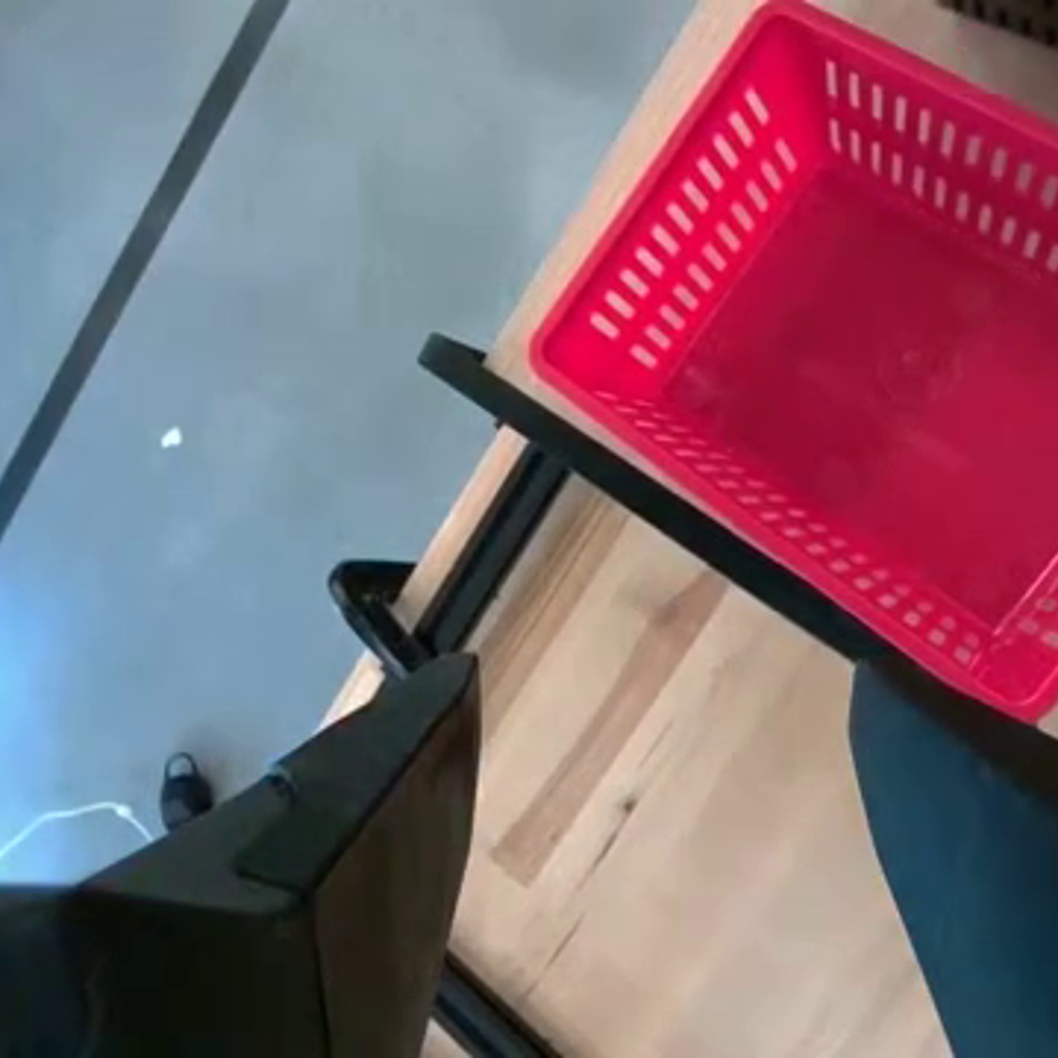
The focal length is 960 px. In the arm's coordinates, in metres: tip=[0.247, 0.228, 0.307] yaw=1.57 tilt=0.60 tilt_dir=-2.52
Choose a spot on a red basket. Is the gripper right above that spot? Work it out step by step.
Red basket: pixel (941, 351)
Going straight down, the gripper lands at: (905, 669)
Error right in the image ≈ 0.025 m
Error up in the image ≈ 0.091 m
Image right, in the arm's axes = (cos(yaw), sin(yaw)) = (cos(1.57), sin(1.57)) = (0.001, 1.000)
Image up, in the arm's axes = (-sin(yaw), cos(yaw)) = (-1.000, 0.001)
Move = error right × image right + error up × image up = 0.025 × (0.001, 1.000) + 0.091 × (-1.000, 0.001) = (-0.091, 0.025) m
Target = tip + move = (0.247, 0.228) + (-0.091, 0.025) = (0.156, 0.253) m
Length of the move = √((-0.091)² + 0.025²) = 0.094 m
Lined up (within 0.02 m)? 0.094 ≥ 0.02, so no
